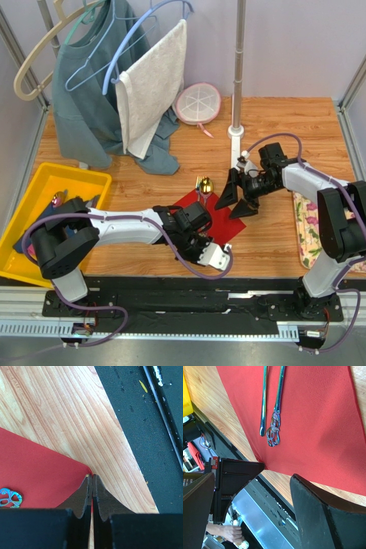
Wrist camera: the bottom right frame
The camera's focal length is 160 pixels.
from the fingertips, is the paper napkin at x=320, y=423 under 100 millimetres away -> Yes.
